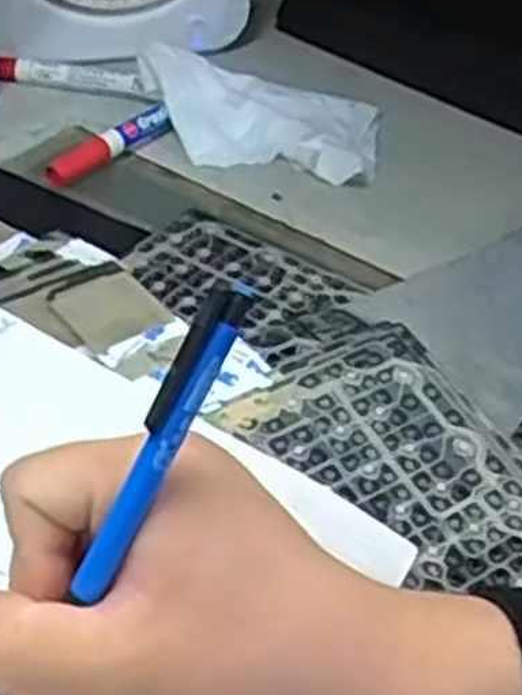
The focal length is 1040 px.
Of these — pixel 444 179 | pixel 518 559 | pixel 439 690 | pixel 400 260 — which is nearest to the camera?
pixel 439 690

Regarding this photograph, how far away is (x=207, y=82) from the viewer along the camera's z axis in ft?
2.20

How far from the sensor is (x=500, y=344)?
0.50 m

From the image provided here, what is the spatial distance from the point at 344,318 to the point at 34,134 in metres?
0.27

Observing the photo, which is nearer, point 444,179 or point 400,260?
point 400,260

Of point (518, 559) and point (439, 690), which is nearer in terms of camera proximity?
point (439, 690)

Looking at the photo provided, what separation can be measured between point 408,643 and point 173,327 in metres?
0.19

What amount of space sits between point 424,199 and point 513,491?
0.876 feet

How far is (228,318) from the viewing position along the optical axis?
9.97 inches

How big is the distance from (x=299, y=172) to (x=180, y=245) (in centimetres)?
11.3

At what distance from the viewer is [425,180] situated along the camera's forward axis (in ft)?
2.10

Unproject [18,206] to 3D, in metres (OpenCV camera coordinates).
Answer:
(-0.136, -0.079, 0.573)

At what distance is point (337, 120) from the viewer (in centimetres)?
66.7

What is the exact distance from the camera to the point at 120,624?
26.3 cm

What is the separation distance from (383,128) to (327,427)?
1.066 ft

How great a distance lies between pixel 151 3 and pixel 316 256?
263mm

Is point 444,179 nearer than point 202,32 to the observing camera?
Yes

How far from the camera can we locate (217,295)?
0.25 meters

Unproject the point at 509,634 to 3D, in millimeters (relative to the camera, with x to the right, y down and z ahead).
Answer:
(67, 78, 289)

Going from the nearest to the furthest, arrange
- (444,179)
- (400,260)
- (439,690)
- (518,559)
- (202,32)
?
(439,690)
(518,559)
(400,260)
(444,179)
(202,32)

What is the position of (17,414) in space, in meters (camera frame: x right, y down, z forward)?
(-0.090, 0.025, 0.380)

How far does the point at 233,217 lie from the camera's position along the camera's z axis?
0.58 metres

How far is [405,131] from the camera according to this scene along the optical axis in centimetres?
68.2
